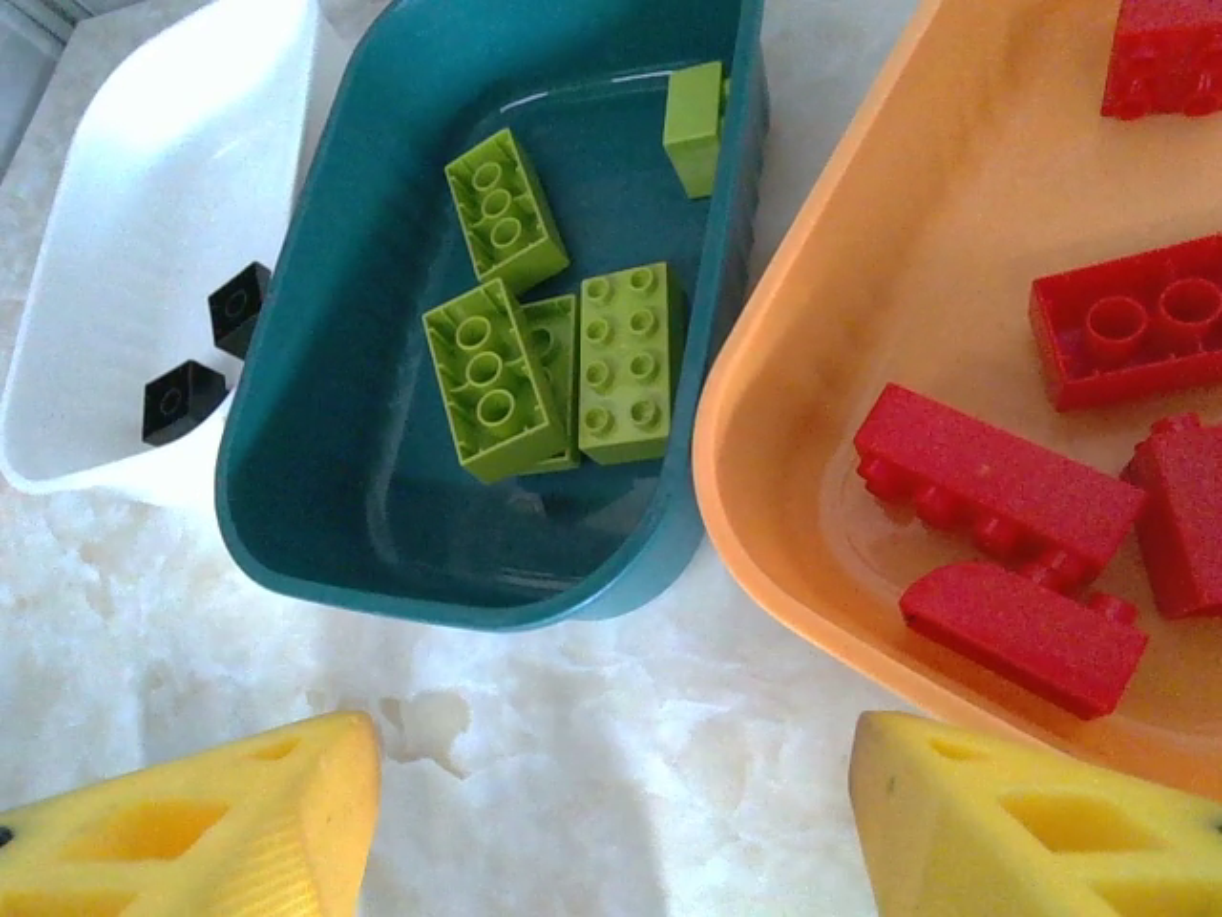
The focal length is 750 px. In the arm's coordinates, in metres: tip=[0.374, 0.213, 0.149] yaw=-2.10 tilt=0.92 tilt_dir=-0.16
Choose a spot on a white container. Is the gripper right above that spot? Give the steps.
White container: at (134, 211)
Going straight down, the gripper lands at: (824, 761)
Error right in the image ≈ -0.321 m
Error up in the image ≈ 0.273 m
Image right, in the arm's axes = (cos(yaw), sin(yaw)) = (cos(-2.10), sin(-2.10)) = (-0.505, -0.863)
Image up, in the arm's axes = (-sin(yaw), cos(yaw)) = (0.863, -0.505)
Move = error right × image right + error up × image up = -0.321 × (-0.505, -0.863) + 0.273 × (0.863, -0.505) = (0.398, 0.139) m
Target = tip + move = (0.374, 0.213) + (0.398, 0.139) = (0.772, 0.352) m
Length of the move = √(0.398² + 0.139²) = 0.422 m
Lined up (within 0.02 m)? 0.422 ≥ 0.02, so no
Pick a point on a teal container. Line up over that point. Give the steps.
Teal container: at (363, 449)
Going straight down, the gripper lands at: (824, 761)
Error right in the image ≈ -0.161 m
Error up in the image ≈ 0.114 m
Image right, in the arm's axes = (cos(yaw), sin(yaw)) = (cos(-2.10), sin(-2.10)) = (-0.505, -0.863)
Image up, in the arm's axes = (-sin(yaw), cos(yaw)) = (0.863, -0.505)
Move = error right × image right + error up × image up = -0.161 × (-0.505, -0.863) + 0.114 × (0.863, -0.505) = (0.180, 0.081) m
Target = tip + move = (0.374, 0.213) + (0.180, 0.081) = (0.554, 0.294) m
Length of the move = √(0.180² + 0.081²) = 0.197 m
Lined up before the move (within 0.02 m)? 0.197 ≥ 0.02, so no
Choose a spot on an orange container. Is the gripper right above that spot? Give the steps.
Orange container: at (821, 449)
Going straight down, the gripper lands at: (824, 761)
Error right in the image ≈ 0.010 m
Error up in the image ≈ 0.087 m
Image right, in the arm's axes = (cos(yaw), sin(yaw)) = (cos(-2.10), sin(-2.10)) = (-0.505, -0.863)
Image up, in the arm's axes = (-sin(yaw), cos(yaw)) = (0.863, -0.505)
Move = error right × image right + error up × image up = 0.010 × (-0.505, -0.863) + 0.087 × (0.863, -0.505) = (0.070, -0.053) m
Target = tip + move = (0.374, 0.213) + (0.070, -0.053) = (0.444, 0.160) m
Length of the move = √(0.070² + (-0.053)²) = 0.088 m
Lined up (within 0.02 m)? 0.088 ≥ 0.02, so no
